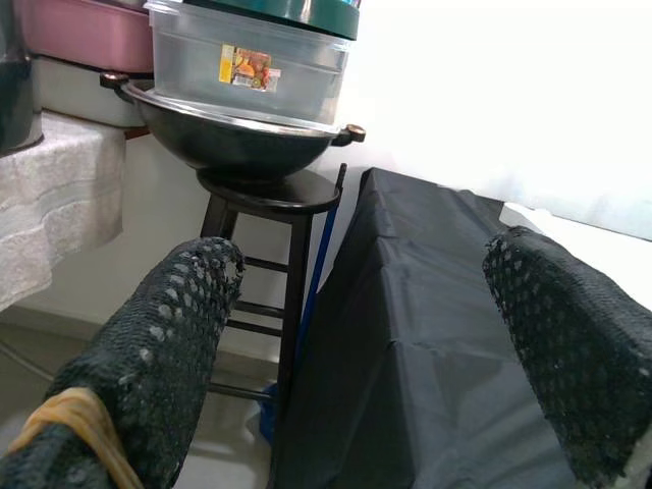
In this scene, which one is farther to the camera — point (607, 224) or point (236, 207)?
point (607, 224)

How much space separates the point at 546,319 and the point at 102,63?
0.845 meters

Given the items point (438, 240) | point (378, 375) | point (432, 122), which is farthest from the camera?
point (432, 122)

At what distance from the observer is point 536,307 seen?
0.260ft

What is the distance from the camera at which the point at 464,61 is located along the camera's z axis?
897mm

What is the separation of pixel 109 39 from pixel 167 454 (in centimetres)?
81.5

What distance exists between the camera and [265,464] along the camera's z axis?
3.385 feet

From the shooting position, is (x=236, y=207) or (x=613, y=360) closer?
(x=613, y=360)

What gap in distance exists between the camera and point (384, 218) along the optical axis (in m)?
0.623

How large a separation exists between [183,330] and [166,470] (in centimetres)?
2.2

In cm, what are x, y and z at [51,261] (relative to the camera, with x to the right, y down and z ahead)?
(-43.4, 3.6, 65.8)

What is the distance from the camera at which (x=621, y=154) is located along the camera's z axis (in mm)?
944

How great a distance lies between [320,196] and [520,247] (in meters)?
0.708

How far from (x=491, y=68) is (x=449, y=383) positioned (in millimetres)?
833

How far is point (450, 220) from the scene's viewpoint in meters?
0.699

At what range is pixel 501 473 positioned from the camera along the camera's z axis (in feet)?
0.665

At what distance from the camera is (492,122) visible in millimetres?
940

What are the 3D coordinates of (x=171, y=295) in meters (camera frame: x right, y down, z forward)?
(-0.026, 0.010, 0.071)

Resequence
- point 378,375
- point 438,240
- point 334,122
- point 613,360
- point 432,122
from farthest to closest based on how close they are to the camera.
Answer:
point 432,122 → point 334,122 → point 438,240 → point 378,375 → point 613,360

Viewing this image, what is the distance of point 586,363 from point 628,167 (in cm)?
112.6

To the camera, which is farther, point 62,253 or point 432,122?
point 432,122

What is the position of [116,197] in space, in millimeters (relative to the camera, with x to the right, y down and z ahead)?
(-412, -83, 820)

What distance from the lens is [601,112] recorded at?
91.5 centimetres
